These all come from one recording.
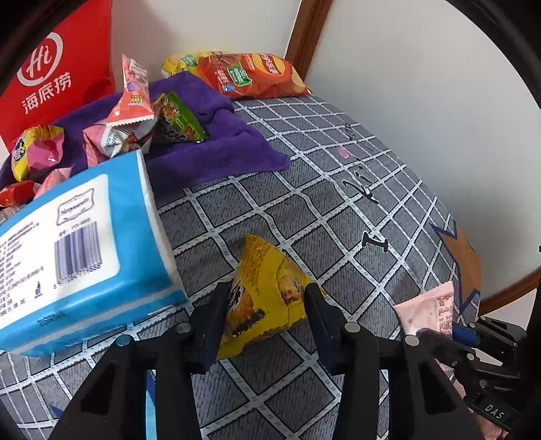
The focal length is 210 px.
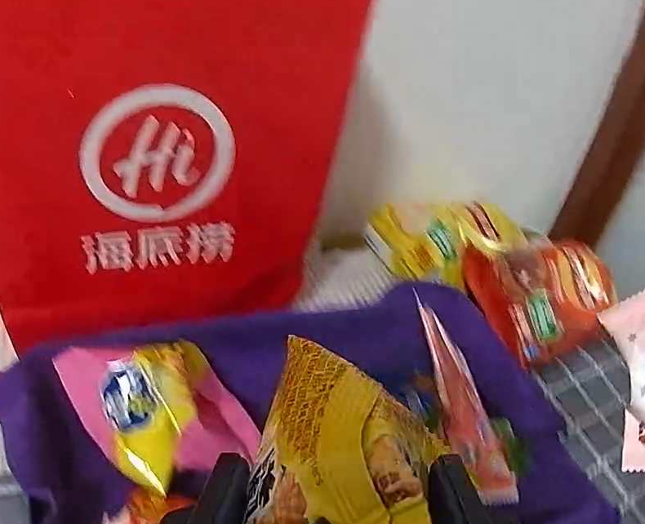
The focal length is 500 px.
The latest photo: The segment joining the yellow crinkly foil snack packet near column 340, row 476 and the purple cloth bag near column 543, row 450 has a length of two hundred seventy-one millimetres.
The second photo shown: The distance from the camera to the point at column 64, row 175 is two hundred forty-seven millimetres.
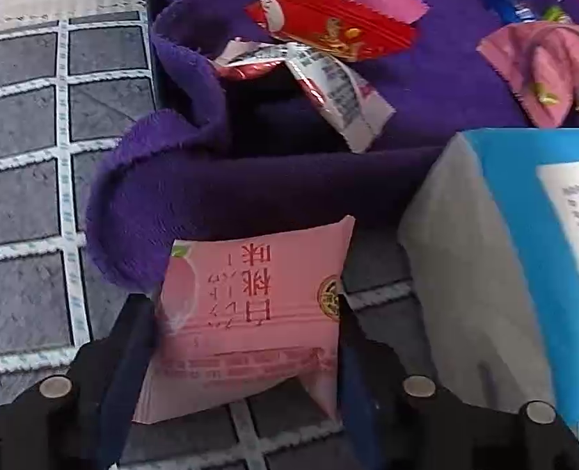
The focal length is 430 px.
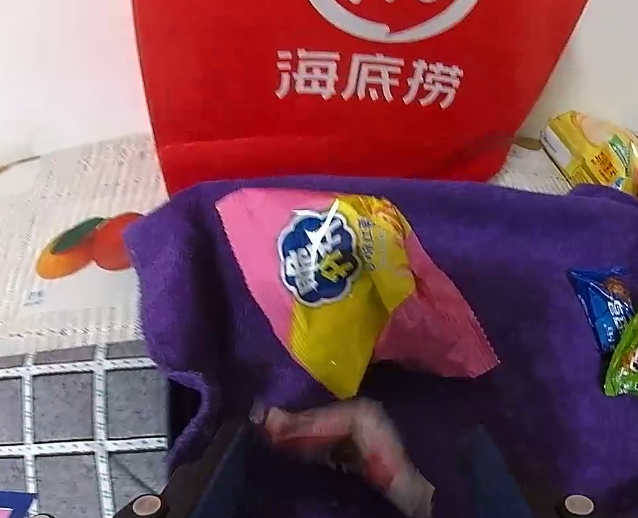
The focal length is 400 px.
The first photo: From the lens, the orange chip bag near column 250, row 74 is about two hundred fifty-one millimetres away.
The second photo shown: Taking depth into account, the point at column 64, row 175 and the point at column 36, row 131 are thirty-three millimetres apart.
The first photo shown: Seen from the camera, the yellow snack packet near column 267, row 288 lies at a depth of ninety-four millimetres.
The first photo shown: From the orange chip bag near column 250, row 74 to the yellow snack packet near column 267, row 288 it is three hundred sixteen millimetres.
